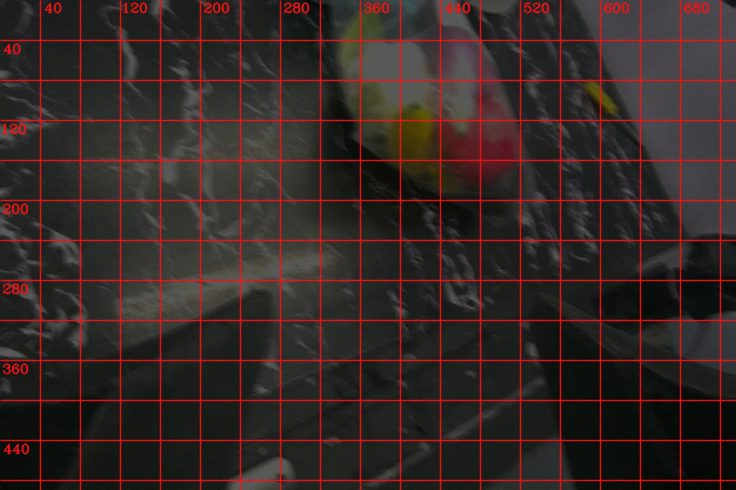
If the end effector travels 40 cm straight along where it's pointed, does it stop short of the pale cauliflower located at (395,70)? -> no
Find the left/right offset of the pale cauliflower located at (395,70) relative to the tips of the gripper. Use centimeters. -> 0.7 cm left, approximately.
